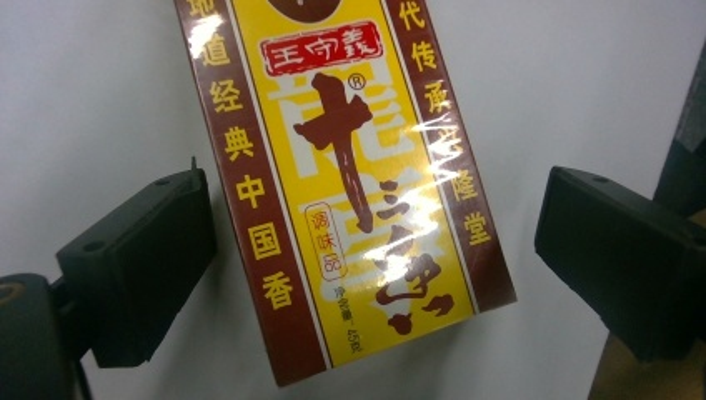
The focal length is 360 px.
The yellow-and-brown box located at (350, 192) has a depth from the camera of 81 mm.
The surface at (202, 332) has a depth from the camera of 93 mm.
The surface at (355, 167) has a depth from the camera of 81 mm.
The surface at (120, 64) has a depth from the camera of 97 mm.
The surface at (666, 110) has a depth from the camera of 129 mm.
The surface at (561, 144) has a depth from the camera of 119 mm.
